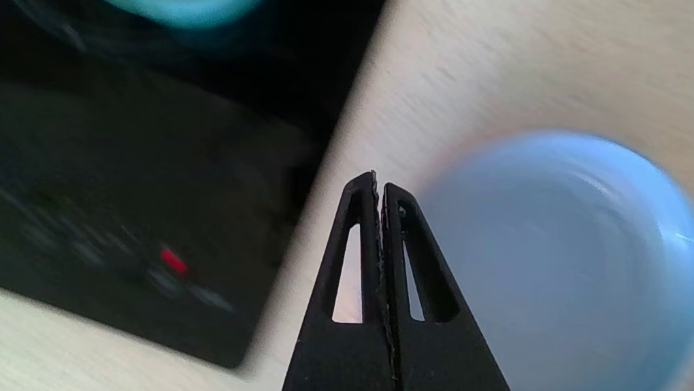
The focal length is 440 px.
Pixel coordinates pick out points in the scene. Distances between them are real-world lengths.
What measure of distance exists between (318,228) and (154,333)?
0.405 feet

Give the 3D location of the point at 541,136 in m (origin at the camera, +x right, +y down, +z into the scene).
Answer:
(0.115, -0.034, 0.264)

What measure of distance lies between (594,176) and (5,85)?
0.352 m

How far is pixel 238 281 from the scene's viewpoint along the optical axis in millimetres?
270

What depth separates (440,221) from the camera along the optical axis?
27.0 centimetres

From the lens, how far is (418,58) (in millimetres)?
258

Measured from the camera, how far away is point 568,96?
0.862ft

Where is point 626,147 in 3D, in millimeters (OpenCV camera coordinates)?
(163, -28, 261)

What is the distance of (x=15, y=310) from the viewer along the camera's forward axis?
26.8 centimetres

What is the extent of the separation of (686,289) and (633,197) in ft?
0.212

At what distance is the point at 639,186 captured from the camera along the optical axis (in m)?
0.264

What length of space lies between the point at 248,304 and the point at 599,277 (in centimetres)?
22.1

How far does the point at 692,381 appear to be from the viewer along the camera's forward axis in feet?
0.948

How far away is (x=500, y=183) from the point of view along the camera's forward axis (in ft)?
0.884

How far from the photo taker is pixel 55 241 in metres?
0.263

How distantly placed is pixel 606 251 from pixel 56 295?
0.346 metres

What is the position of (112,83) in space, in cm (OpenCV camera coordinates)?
(-13.6, -6.5, 25.4)

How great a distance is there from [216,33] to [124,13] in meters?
0.053
